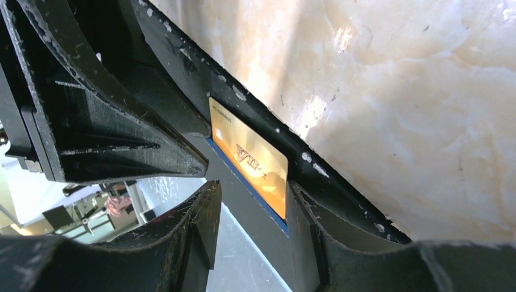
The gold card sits 6.6 inches from the camera.
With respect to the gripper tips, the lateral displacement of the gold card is 0.2 inches right.
